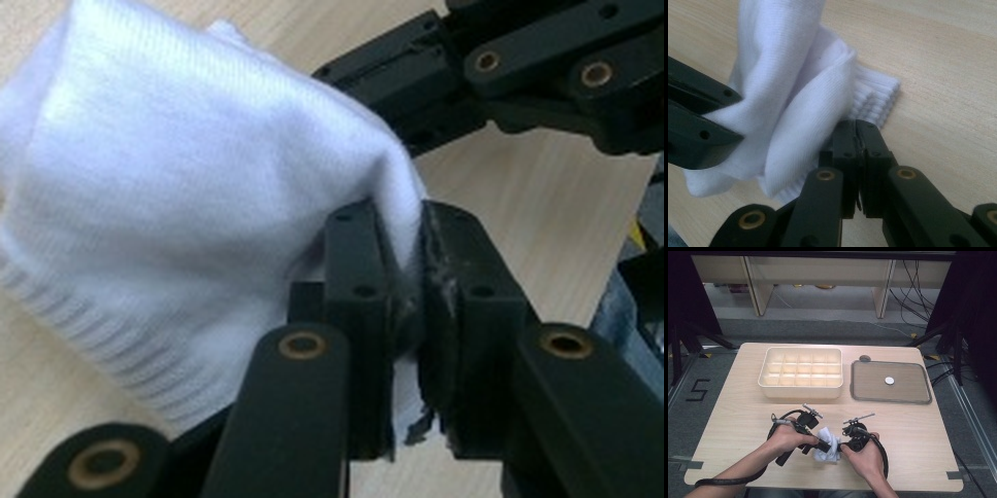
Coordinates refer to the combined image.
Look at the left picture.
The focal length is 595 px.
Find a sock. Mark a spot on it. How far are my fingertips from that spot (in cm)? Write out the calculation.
Where the fingertips would meet: pixel (400, 247), depth ~ 11.4 cm
Sock: pixel (182, 190), depth ~ 8.2 cm
Forward = object depth - fingertip depth = 8.2 - 11.4 = -3.2 cm
Right of the fingertips ~ -3.3 cm
Down from the fingertips ~ -1.0 cm
Total distance = sqrt(forward**2 + right**2 + down**2) = sqrt((-3.2)**2 + (-3.3)**2 + (-1.0)**2) = 4.7 cm
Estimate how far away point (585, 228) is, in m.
0.217
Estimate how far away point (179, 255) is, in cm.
8.7
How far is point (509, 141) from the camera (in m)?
0.204
